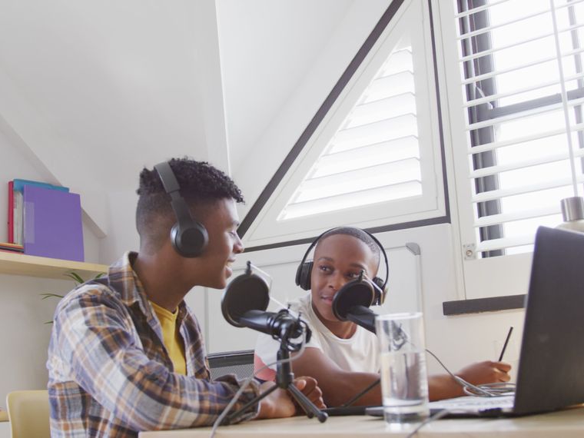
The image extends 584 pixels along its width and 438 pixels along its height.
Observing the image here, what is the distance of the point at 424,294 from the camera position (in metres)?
2.60

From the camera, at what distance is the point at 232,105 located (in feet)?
10.2

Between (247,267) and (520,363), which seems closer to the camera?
(520,363)

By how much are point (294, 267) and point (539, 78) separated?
4.08 feet

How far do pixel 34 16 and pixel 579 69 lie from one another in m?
2.22

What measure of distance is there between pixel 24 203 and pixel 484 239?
1.98 meters

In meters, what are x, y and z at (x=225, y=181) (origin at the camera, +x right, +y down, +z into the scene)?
(-0.15, -0.08, 1.52)

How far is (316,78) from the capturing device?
10.3 feet

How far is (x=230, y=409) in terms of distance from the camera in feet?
3.31

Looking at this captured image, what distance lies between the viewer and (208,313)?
3056 mm

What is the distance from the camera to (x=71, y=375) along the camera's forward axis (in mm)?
1170

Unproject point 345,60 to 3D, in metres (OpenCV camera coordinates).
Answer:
(0.24, -0.71, 3.08)

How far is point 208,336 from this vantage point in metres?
3.02

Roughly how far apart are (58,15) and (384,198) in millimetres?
1567

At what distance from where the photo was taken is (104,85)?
123 inches

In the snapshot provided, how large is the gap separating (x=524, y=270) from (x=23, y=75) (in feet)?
7.60

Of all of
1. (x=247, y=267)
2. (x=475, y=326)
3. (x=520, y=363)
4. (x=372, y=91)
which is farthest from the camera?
(x=372, y=91)

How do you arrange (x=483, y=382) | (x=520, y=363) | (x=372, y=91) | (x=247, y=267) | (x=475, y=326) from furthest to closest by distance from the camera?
(x=372, y=91) → (x=475, y=326) → (x=483, y=382) → (x=247, y=267) → (x=520, y=363)

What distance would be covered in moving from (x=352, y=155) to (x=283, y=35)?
609 millimetres

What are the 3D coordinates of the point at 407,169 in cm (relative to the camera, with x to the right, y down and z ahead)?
(47, -20, 283)

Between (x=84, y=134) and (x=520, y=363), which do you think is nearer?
(x=520, y=363)

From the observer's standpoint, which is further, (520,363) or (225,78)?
(225,78)

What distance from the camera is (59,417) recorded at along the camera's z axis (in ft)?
3.93
